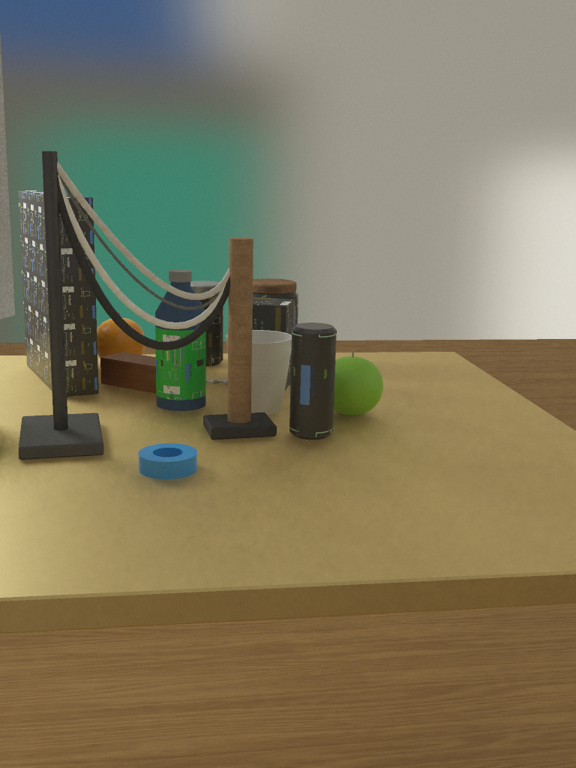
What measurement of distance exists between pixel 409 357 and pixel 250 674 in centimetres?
93.8

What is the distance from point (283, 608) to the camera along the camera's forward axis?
0.705 metres

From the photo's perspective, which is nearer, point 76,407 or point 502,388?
point 76,407

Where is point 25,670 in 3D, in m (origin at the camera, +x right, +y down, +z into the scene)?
(-0.603, 0.660, 2.051)

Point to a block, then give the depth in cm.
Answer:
(129, 371), 127.3 cm

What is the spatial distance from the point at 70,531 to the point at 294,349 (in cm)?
36.9

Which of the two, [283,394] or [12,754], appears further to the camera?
[12,754]

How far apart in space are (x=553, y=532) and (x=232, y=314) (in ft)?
1.450

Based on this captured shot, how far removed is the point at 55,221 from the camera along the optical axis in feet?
3.189

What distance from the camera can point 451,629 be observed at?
89.62 inches

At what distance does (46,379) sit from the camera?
1278 millimetres

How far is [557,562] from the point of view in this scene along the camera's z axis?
0.753 meters

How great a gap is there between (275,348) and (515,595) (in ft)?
1.646

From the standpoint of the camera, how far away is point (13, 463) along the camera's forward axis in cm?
96.0

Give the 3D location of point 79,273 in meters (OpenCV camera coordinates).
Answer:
(-0.280, -0.149, 1.197)

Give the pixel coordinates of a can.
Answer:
(312, 380)

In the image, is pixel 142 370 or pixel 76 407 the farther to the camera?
pixel 142 370

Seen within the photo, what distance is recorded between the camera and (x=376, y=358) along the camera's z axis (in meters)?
1.517

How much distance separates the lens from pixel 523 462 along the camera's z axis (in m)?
1.003
